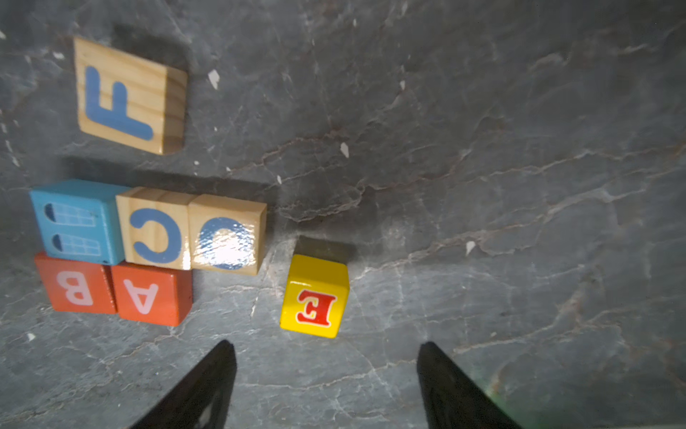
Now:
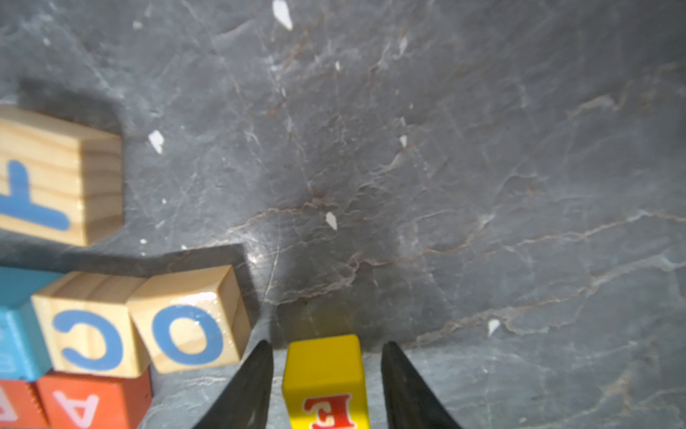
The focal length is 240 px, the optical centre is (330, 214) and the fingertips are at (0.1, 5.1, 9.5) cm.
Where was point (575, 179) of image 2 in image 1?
[534, 121]
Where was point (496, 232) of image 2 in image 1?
[473, 164]
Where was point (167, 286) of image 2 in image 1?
[216, 196]
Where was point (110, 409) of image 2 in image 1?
[165, 297]
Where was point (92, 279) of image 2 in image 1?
[157, 191]
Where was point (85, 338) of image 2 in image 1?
[153, 234]
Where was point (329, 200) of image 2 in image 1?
[343, 132]
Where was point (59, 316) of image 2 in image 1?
[136, 213]
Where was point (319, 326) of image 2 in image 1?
[331, 242]
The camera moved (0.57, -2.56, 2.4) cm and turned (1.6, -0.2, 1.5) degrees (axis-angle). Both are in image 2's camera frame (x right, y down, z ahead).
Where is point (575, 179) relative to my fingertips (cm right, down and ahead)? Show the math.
Match in image 1: (534, 121)
Lens distortion: small, but non-square pixels can throw off triangulation
Depth by eye ~ 7.9 cm
Right of the camera = (x - centre x) * depth / focal length = (575 - 330) * 7.9 / 240 = 8.1 cm
Down from the camera = (y - centre y) * depth / focal length = (179 - 214) * 7.9 / 240 = -1.2 cm
From the fingertips = (right, down, depth) - fingertips = (8.1, -1.2, 7.9) - (0.1, 5.1, 9.5) = (8.0, -6.3, -1.6) cm
Would the fingertips close on that exact spot? no
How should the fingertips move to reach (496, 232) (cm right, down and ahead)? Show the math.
Match in image 1: (473, 164)
Lens distortion: small, but non-square pixels can throw off triangulation
Depth by eye ~ 8.5 cm
Right of the camera = (x - centre x) * depth / focal length = (496 - 330) * 8.5 / 240 = 5.9 cm
Down from the camera = (y - centre y) * depth / focal length = (232 - 214) * 8.5 / 240 = 0.6 cm
From the fingertips = (right, down, depth) - fingertips = (5.9, 0.6, 8.5) - (0.1, 5.1, 9.5) = (5.8, -4.5, -1.0) cm
Would the fingertips close on that exact spot? no
